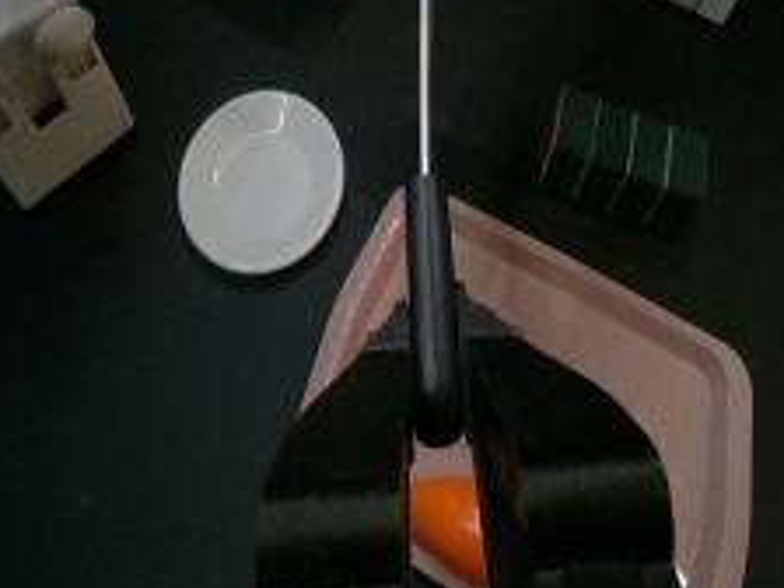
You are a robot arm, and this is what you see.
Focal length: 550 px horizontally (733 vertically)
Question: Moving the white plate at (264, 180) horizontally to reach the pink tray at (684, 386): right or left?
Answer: Right

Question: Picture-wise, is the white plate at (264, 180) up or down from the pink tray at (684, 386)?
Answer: Up

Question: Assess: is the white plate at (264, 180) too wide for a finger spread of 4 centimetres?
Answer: Yep

